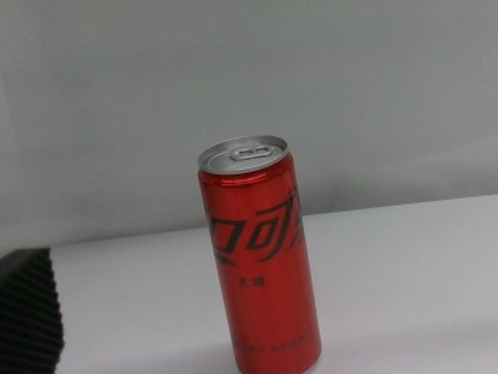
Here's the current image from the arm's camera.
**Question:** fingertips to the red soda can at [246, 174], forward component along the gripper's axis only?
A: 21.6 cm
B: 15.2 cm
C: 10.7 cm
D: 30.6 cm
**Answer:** A

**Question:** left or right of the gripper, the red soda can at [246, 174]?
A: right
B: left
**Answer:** B

